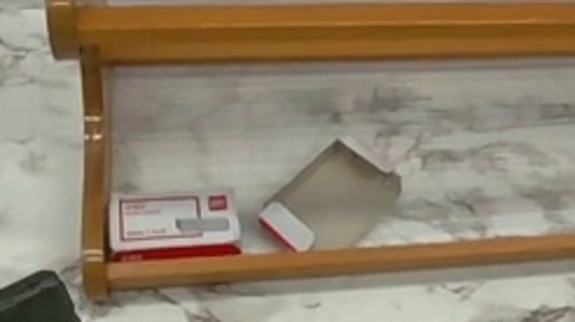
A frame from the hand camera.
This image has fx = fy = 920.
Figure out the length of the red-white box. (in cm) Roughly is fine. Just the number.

7

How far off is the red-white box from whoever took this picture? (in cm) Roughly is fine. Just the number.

49

